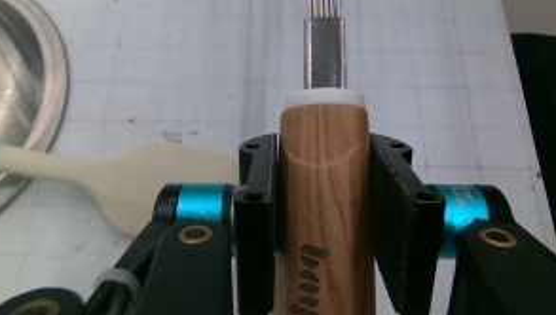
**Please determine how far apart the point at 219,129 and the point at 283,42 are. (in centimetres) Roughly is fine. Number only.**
5

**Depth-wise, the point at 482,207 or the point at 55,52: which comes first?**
point at 482,207

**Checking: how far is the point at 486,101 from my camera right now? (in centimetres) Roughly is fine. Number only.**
19

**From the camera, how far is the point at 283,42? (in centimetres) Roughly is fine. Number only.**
20

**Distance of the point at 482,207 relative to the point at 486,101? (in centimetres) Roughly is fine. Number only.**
14

